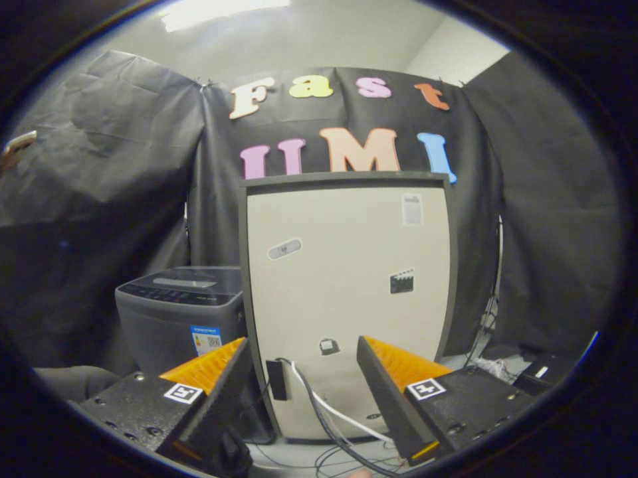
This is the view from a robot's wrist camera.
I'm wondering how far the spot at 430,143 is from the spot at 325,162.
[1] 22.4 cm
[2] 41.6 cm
[2] 41.6 cm
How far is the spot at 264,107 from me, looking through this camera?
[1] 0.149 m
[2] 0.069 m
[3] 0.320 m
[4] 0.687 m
[4] 0.687 m
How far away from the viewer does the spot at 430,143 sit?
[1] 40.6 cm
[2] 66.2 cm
[2] 66.2 cm
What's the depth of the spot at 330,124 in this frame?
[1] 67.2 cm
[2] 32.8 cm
[1] 67.2 cm
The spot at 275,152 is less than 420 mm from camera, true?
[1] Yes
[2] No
[2] No
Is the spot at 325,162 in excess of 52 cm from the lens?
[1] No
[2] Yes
[2] Yes
